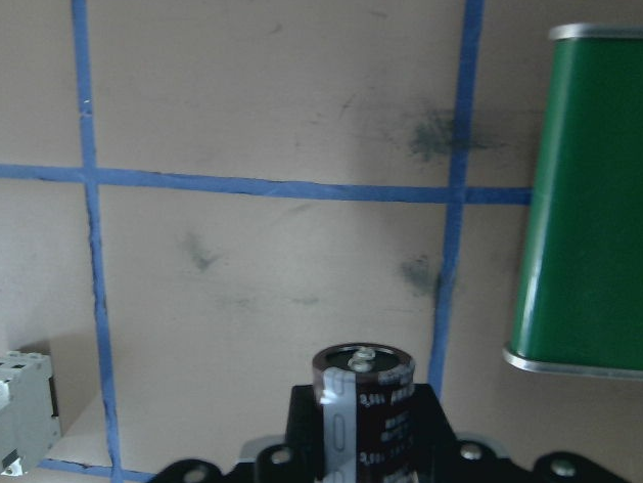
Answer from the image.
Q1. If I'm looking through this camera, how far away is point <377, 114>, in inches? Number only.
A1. 11.3

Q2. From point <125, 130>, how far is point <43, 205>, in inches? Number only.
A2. 3.3

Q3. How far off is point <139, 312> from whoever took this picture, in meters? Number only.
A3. 0.342

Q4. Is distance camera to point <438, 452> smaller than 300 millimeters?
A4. Yes

